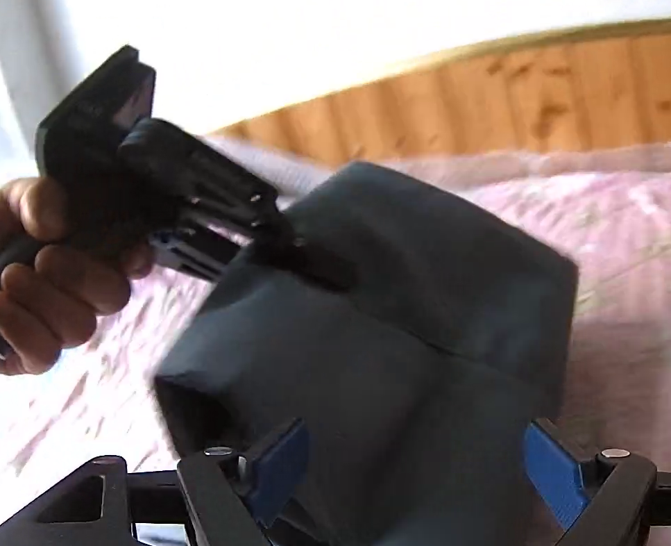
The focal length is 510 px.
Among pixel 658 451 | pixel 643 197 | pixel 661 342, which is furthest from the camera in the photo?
pixel 643 197

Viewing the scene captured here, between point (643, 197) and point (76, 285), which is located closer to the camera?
point (76, 285)

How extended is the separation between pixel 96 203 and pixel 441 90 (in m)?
0.571

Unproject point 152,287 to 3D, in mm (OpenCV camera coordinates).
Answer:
(-279, 19, 741)

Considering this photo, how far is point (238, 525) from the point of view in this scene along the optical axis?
69mm

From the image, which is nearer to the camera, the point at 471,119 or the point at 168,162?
the point at 168,162

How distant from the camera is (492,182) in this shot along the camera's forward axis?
669 mm

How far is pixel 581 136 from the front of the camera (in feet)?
2.034

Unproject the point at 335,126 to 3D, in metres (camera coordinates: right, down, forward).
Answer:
(-0.004, -0.227, 0.769)

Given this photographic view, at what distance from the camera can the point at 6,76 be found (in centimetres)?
77.3

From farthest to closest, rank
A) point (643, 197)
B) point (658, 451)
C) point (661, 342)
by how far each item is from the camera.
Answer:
point (643, 197) > point (661, 342) > point (658, 451)

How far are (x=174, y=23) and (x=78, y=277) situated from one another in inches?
29.36

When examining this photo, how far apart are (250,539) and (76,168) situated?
0.194 meters

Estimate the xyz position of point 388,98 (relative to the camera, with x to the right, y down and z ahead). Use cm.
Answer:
(7.2, -25.4, 71.3)

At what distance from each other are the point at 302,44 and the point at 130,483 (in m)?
0.746

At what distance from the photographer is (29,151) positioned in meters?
0.820

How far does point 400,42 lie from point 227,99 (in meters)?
0.315

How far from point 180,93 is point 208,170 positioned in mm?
738

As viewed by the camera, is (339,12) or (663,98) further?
(339,12)

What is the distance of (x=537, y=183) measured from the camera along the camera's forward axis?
2.049 ft

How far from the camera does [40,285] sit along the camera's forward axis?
0.193m

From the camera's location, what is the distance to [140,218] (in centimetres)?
22.4

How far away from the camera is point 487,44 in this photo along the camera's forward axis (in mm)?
613
